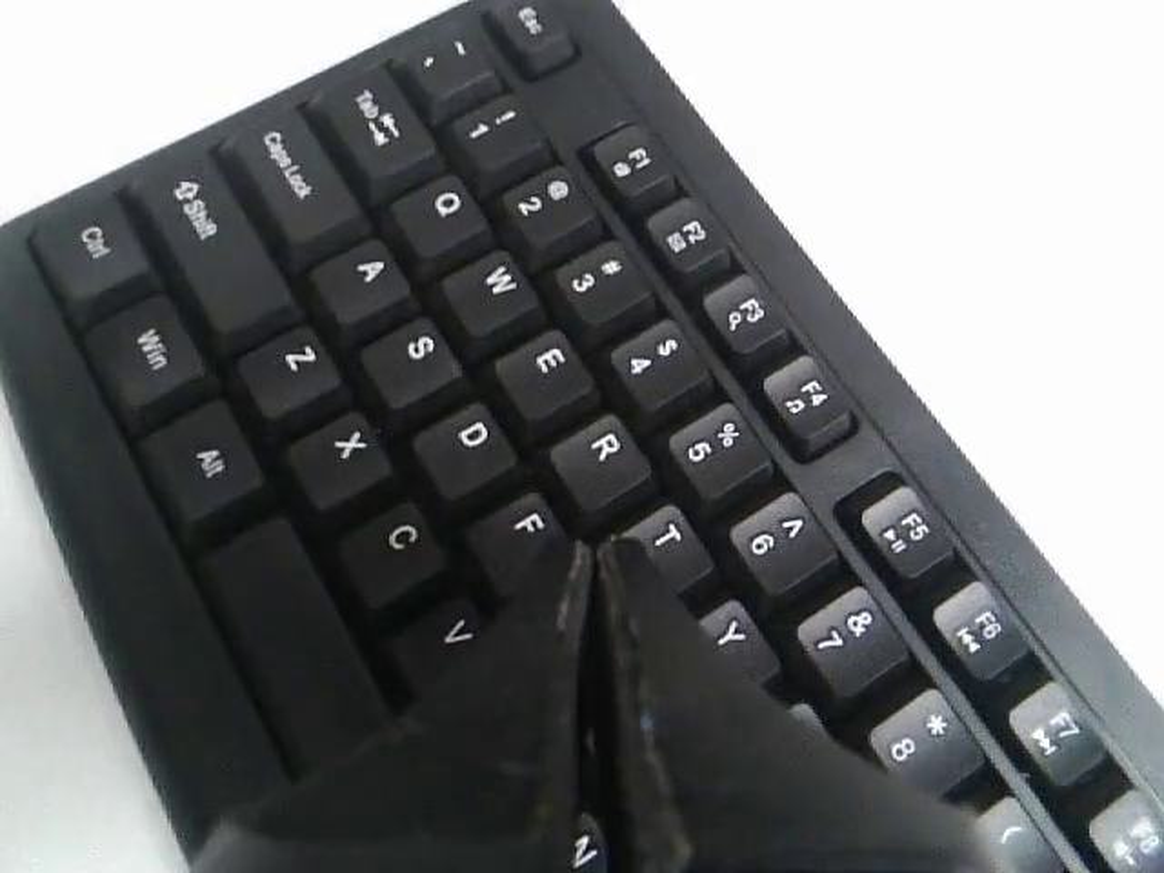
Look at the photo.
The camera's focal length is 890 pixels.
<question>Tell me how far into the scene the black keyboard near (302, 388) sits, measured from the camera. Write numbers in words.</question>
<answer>One hundred fifty-nine millimetres.</answer>
